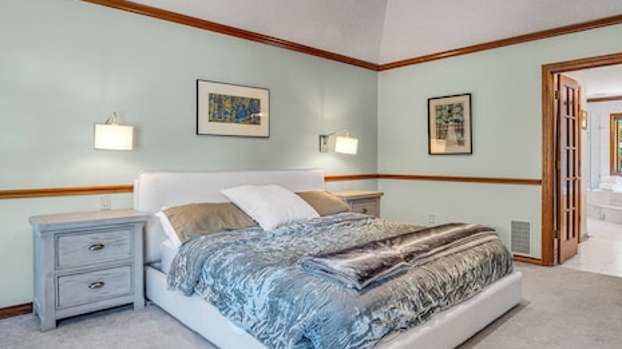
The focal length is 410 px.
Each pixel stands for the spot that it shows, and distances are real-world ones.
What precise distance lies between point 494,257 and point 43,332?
3.11 meters

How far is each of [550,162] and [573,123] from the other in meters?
0.96

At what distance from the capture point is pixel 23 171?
2991 mm

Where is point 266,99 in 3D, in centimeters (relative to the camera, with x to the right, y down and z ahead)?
(-48, -82, 439)

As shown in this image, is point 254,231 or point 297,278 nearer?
point 297,278

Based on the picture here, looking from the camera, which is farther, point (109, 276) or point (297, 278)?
point (109, 276)

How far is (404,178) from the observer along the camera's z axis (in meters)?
5.55

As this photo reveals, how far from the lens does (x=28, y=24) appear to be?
296 centimetres

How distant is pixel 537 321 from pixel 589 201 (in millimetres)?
6807

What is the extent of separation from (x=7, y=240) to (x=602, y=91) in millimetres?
9586

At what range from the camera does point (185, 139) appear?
3821mm

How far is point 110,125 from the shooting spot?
3.21 m

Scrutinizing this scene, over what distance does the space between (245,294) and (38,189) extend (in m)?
1.95

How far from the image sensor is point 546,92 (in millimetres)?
4243

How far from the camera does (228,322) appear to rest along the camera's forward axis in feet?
7.75

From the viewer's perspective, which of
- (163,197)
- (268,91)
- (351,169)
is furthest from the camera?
(351,169)

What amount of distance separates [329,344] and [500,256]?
1789 millimetres

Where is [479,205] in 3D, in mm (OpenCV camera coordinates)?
(2000, 360, 4836)

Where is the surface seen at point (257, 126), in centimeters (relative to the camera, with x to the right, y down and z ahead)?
(-57, -52, 433)

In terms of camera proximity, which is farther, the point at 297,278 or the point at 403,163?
the point at 403,163

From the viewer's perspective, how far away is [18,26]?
2922 mm

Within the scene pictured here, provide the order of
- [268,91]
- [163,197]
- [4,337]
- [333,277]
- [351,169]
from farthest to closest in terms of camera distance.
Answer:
[351,169] > [268,91] > [163,197] > [4,337] > [333,277]

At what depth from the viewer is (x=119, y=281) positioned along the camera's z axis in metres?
3.01
